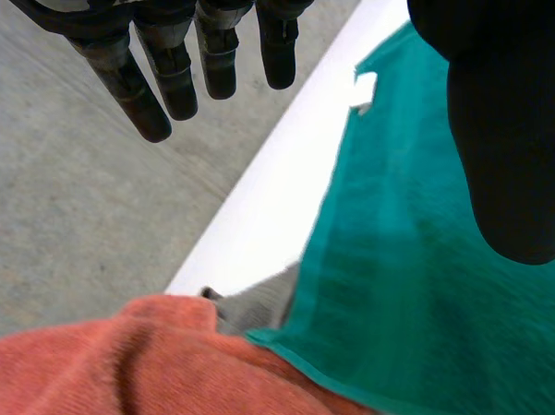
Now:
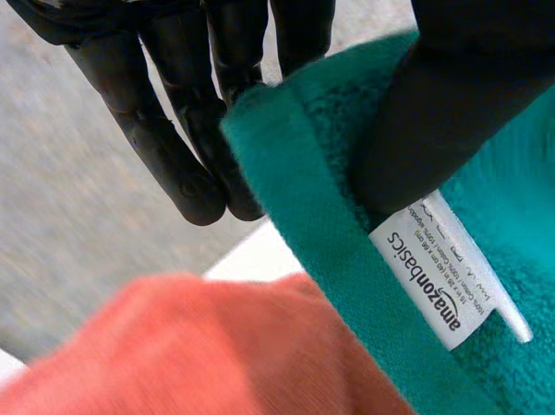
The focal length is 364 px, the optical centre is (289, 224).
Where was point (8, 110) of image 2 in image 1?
out of view
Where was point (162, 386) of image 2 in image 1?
out of view
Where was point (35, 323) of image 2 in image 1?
out of view
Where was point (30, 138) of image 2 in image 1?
out of view
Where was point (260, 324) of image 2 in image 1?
[48, 366]
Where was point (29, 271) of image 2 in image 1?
out of view
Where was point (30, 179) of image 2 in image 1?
out of view
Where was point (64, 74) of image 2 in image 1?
out of view
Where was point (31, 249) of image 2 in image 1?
out of view
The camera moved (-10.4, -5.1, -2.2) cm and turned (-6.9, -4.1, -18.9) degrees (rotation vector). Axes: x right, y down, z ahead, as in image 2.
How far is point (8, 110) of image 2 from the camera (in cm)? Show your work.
Match in image 1: out of view, so can't triangulate
Depth ≈ 45.2 cm
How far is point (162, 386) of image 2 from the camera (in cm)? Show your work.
Match in image 1: out of view, so can't triangulate
Depth ≈ 19.4 cm
